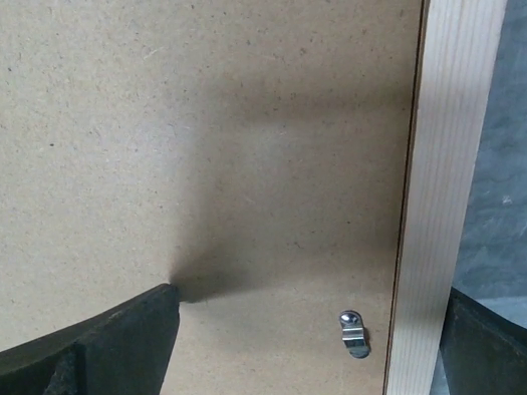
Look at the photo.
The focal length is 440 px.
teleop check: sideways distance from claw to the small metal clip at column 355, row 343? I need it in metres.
0.018 right

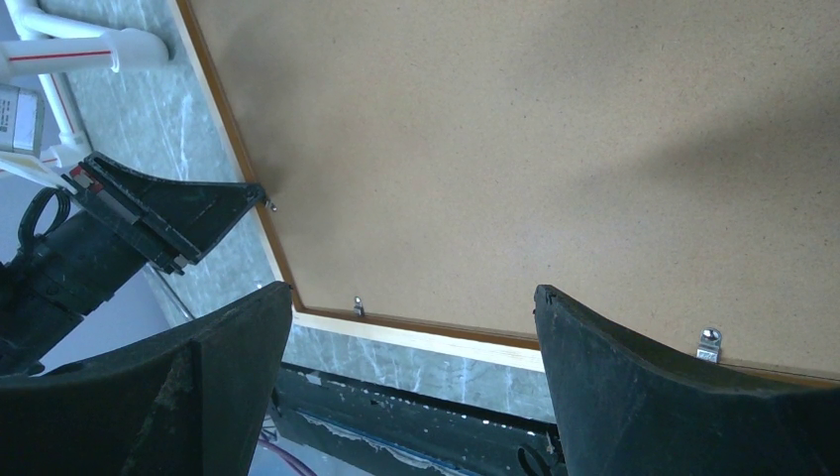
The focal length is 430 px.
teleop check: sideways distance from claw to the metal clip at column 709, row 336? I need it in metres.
0.136 right

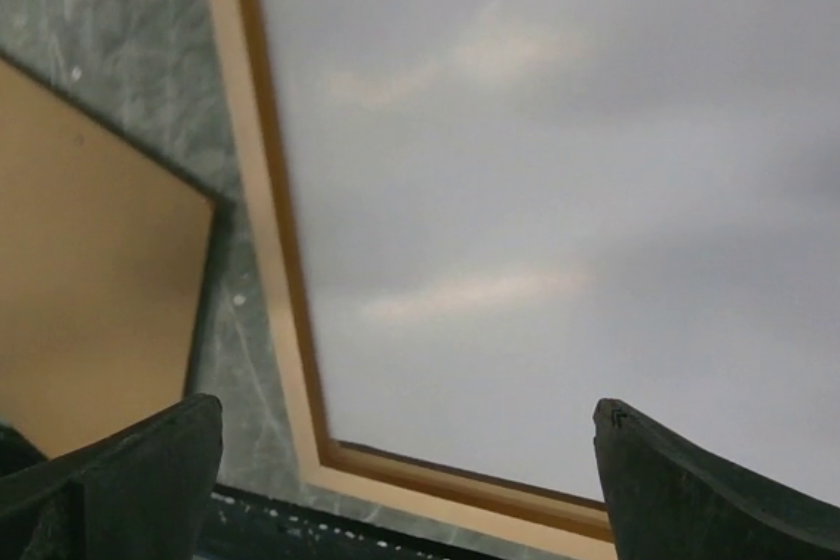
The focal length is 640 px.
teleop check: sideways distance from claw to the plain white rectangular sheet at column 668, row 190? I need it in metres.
0.087 right

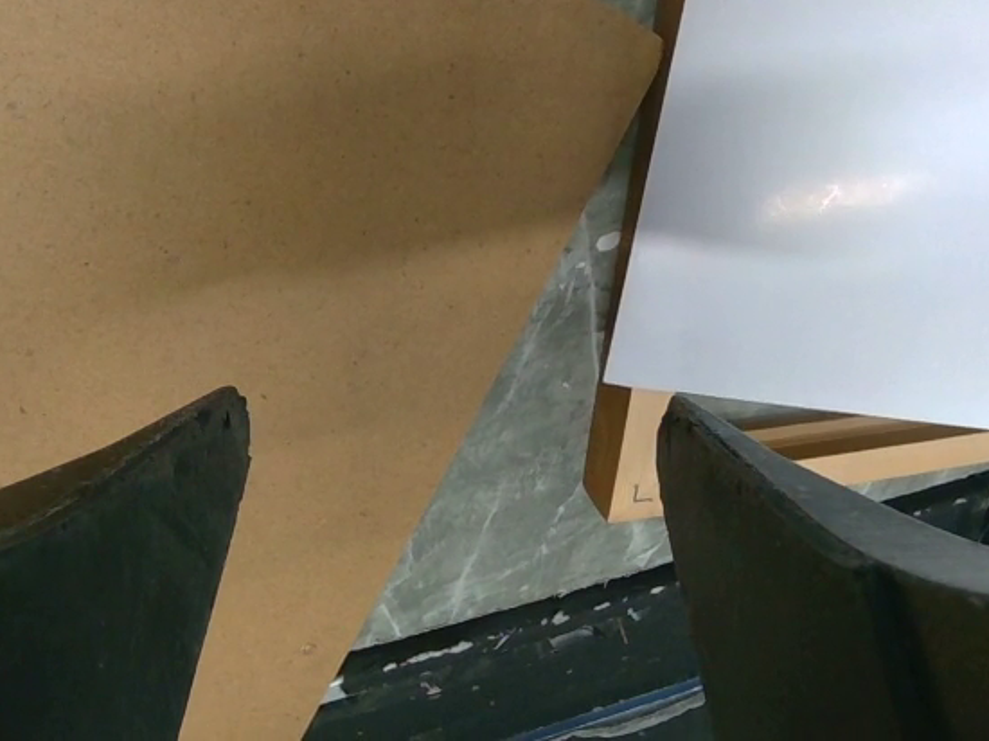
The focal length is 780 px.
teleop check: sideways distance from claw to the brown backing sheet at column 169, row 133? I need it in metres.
0.062 left

